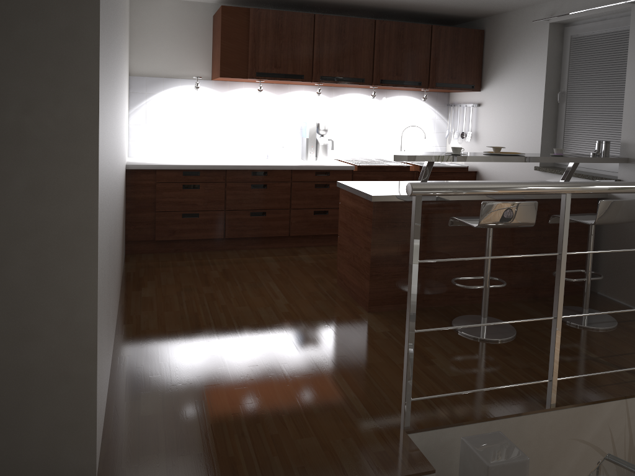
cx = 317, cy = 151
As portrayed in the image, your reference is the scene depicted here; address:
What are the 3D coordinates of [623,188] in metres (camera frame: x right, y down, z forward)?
(1.42, 0.17, 2.53)

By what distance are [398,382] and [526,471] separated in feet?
2.40

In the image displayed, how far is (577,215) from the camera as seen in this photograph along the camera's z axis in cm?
366

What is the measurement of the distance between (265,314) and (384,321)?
0.76 metres

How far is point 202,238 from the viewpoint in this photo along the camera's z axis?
492 cm

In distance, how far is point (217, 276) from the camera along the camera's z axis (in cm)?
426

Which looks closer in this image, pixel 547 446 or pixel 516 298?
pixel 547 446

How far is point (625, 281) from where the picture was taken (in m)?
3.96

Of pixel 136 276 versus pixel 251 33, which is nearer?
pixel 136 276

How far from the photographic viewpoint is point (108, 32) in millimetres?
2234

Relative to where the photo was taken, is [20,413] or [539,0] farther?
[539,0]

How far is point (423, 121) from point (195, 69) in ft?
8.53

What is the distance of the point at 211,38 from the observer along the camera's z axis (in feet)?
17.8

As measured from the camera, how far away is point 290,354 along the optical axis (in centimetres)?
295

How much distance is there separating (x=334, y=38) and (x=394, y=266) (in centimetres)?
240

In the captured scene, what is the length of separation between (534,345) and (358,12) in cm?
364

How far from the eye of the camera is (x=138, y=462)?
2.01 meters

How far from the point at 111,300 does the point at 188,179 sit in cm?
214

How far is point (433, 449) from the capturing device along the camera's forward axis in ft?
7.64

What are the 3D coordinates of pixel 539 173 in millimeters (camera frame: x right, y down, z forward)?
(1974, 197, 4836)

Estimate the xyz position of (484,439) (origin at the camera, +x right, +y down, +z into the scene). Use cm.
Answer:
(68, 117, 220)

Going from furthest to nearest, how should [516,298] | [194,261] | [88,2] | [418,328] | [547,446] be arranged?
[194,261] > [516,298] > [418,328] > [547,446] > [88,2]

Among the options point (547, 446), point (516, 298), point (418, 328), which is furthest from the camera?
point (516, 298)
